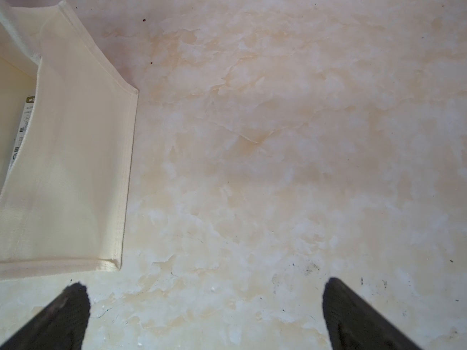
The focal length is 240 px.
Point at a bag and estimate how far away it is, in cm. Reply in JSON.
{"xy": [43, 227], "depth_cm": 20.8}
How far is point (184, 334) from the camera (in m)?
0.267
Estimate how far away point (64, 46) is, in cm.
23.9
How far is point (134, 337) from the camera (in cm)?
26.9
